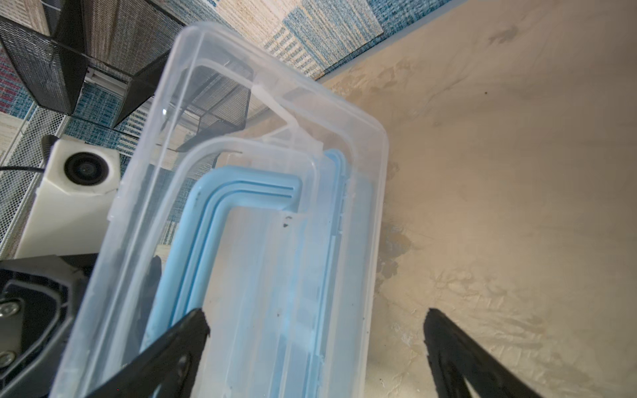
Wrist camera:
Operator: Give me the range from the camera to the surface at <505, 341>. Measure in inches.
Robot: roughly 6.4 inches
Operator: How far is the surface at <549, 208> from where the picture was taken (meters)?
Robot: roughly 0.165 meters
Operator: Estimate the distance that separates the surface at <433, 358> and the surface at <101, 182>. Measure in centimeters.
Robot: roughly 22.5 centimeters
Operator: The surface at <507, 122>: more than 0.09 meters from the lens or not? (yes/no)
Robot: yes
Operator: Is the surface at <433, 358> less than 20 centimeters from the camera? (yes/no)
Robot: yes
